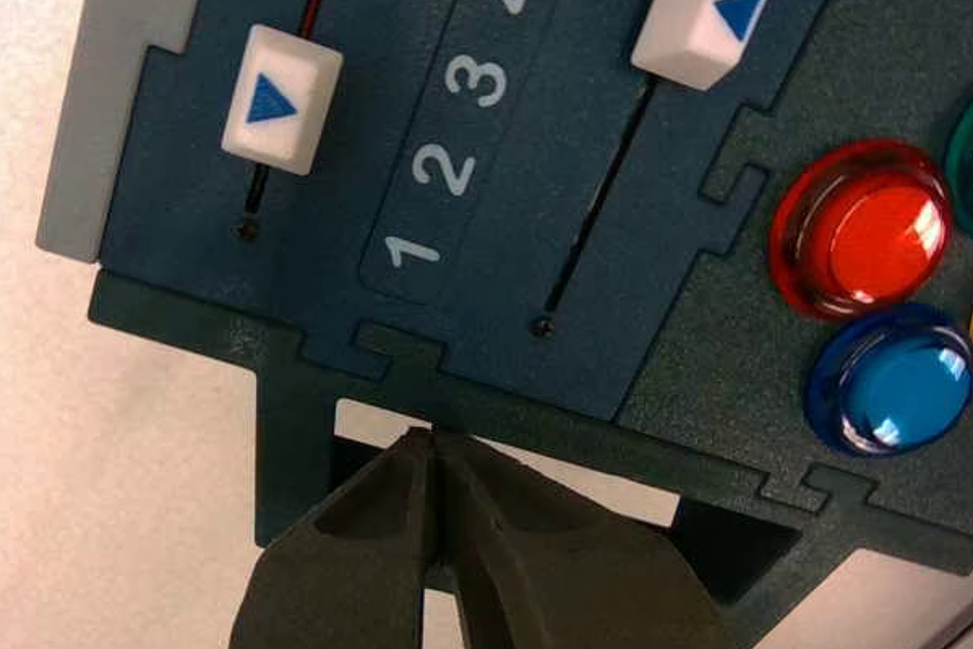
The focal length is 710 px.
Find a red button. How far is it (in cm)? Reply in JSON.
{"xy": [860, 223], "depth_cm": 12.2}
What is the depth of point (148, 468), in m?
0.23
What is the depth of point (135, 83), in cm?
11.1
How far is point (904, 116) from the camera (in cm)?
12.5
